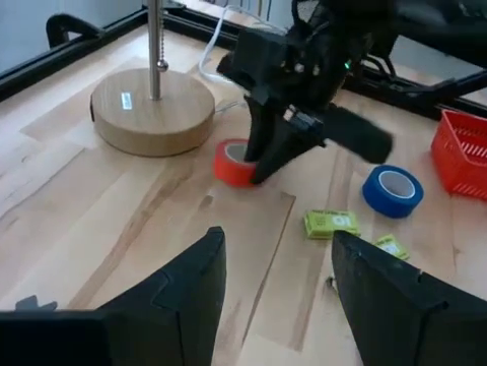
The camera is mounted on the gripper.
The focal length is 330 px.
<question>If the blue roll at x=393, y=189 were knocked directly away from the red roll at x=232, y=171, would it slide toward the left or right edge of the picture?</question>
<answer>Right</answer>
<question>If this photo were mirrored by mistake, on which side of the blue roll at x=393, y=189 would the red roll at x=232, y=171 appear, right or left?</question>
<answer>Right</answer>
